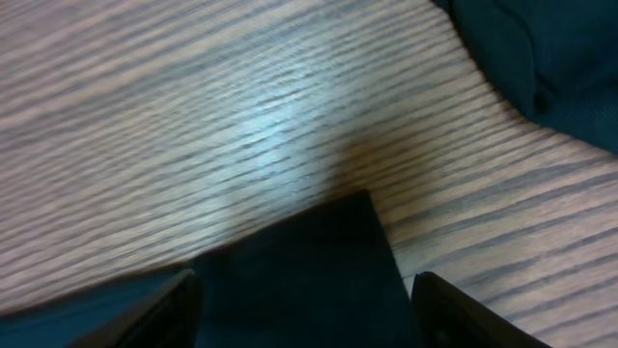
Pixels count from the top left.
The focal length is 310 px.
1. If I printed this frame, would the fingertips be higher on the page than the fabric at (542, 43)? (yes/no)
no
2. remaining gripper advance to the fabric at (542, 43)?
~1.6 in
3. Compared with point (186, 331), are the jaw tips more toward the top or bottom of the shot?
top
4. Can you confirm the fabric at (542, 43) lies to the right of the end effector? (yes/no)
yes
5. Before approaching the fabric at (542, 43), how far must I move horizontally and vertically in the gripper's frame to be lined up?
right by 3.1 in / up by 2.7 in
